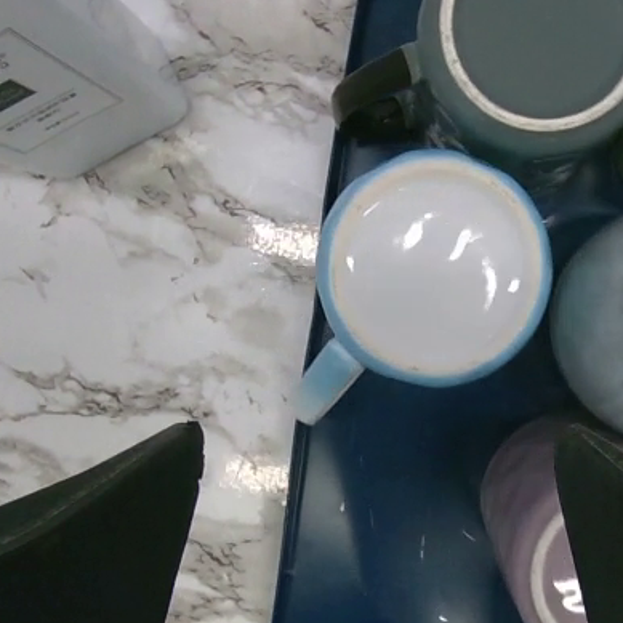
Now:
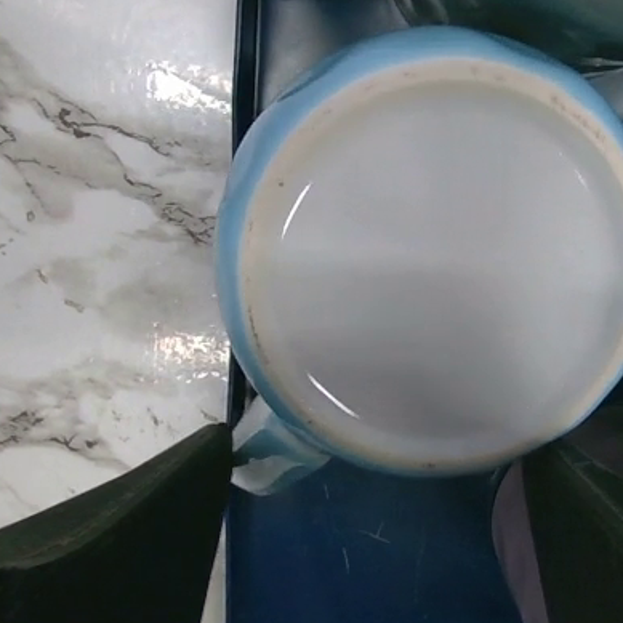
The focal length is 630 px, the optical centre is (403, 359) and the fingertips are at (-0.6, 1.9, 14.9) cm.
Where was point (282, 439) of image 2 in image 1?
[338, 352]
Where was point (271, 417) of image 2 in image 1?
[335, 343]
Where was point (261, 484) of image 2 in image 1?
[317, 410]
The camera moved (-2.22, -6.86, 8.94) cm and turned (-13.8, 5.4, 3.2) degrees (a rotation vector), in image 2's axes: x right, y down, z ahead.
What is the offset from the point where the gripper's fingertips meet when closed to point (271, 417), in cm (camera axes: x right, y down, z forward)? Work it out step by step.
In image 1: (335, 343)
Lens distortion: small
Corrected for the turn = (335, 343) rotated by (13.8, -5.4, -3.2) degrees = (265, 192)
Disparity in y = 192 - 417 = -225 px
Pixels from centre = 192 - 359 = -167 px
Depth = (focal length * move down - pixels from centre * move ahead) / disparity = (630 * (-6.86) - (-167) * 8.94) / (-225) = (-4321.8 - (-1492.98)) / (-225) = -2828.82 / (-225) = 12.6 cm
Right of the camera = (x - centre x) * depth / focal length = (271 - 403) * 12.6 / 630 = -2.6 cm
Down from the camera = (y - centre y) * depth / focal length = (417 - 359) * 12.6 / 630 = 1.2 cm
From the fingertips = (right, down, depth) - fingertips = (-2.6, 1.2, 12.6) - (-0.6, 1.9, 14.9) = (-2.0, -0.7, -2.3) cm
If I closed now, would that point be between the fingertips? no
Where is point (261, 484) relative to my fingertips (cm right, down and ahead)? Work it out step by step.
In image 1: (317, 410)
Lens distortion: small
Corrected for the turn = (317, 410) rotated by (13.8, -5.4, -3.2) degrees = (253, 263)
Disparity in y = 263 - 484 = -221 px
Pixels from centre = 263 - 359 = -96 px
Depth = (focal length * move down - pixels from centre * move ahead) / disparity = (630 * (-6.86) - (-96) * 8.94) / (-221) = (-4321.8 - (-858.24)) / (-221) = -3463.56 / (-221) = 15.7 cm
Right of the camera = (x - centre x) * depth / focal length = (261 - 403) * 15.7 / 630 = -3.5 cm
Down from the camera = (y - centre y) * depth / focal length = (484 - 359) * 15.7 / 630 = 3.1 cm
From the fingertips = (right, down, depth) - fingertips = (-3.5, 3.1, 15.7) - (-0.6, 1.9, 14.9) = (-2.9, 1.2, 0.8) cm
If I closed now, would that point be between the fingertips? maybe
